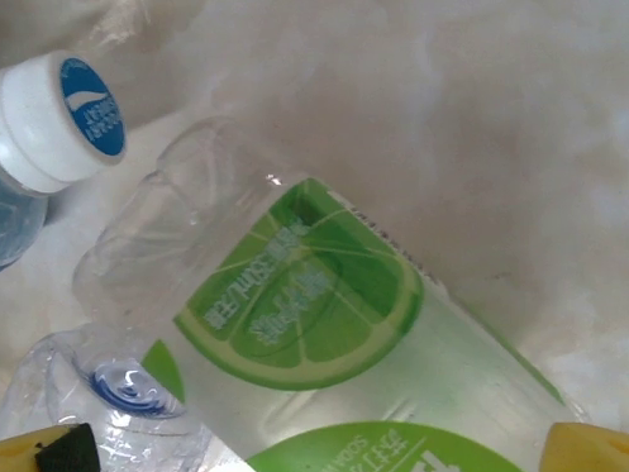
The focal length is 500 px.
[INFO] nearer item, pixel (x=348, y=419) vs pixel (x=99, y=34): pixel (x=348, y=419)
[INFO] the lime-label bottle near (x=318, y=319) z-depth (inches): 4
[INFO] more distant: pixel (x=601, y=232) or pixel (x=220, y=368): pixel (x=601, y=232)
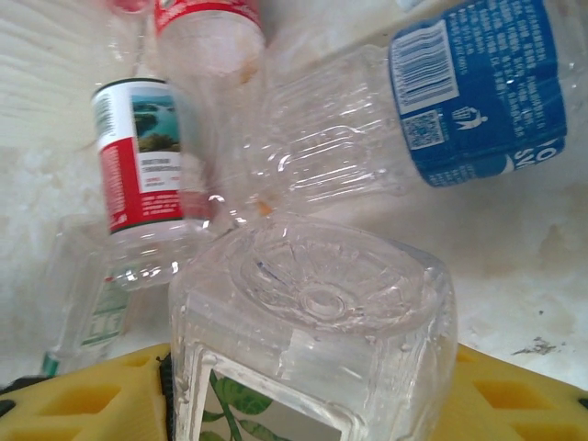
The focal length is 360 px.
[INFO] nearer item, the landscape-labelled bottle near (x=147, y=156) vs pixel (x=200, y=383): pixel (x=200, y=383)
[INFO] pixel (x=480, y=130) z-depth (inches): 5
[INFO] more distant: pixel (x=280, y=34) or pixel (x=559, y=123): pixel (x=280, y=34)
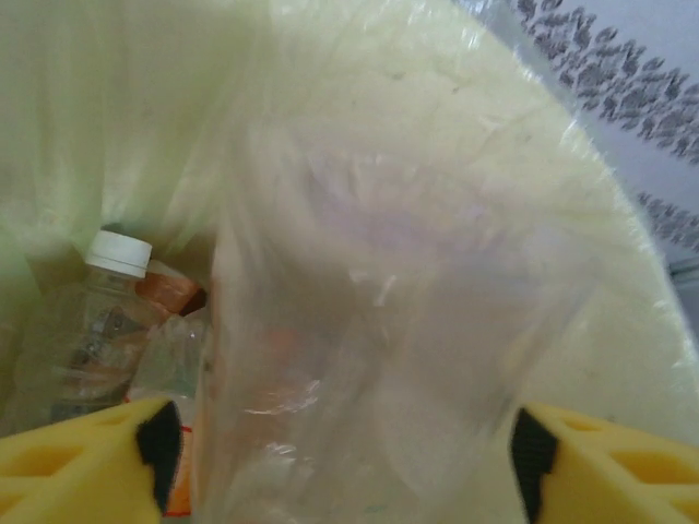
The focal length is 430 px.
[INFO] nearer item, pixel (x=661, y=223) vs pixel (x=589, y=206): pixel (x=589, y=206)
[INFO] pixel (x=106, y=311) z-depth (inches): 9
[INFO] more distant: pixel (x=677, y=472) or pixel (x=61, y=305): pixel (x=61, y=305)
